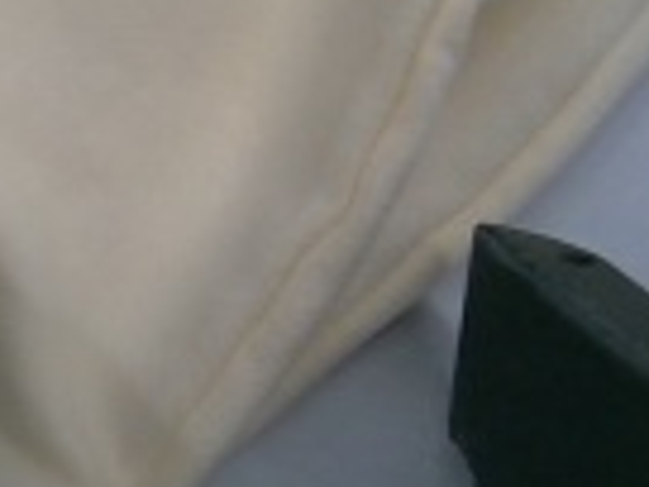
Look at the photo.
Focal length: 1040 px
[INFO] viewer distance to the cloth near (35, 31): 11.0 cm
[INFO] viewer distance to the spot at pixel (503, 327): 9.1 cm
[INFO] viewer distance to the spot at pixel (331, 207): 10.4 cm
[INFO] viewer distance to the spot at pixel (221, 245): 10.1 cm
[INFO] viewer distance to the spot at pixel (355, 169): 10.5 cm
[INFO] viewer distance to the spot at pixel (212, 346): 9.9 cm
